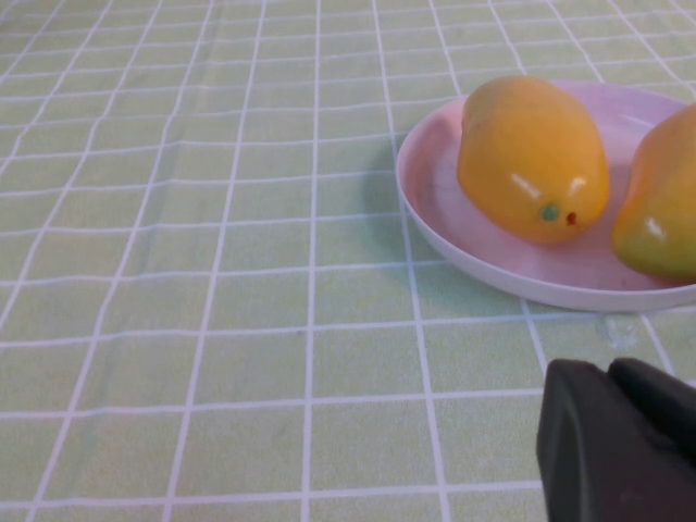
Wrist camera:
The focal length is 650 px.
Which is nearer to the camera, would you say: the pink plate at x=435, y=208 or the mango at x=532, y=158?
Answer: The mango is nearer the lens.
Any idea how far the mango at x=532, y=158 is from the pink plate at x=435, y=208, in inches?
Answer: Just about 2.9 inches.
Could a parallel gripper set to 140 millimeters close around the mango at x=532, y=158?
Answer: Yes
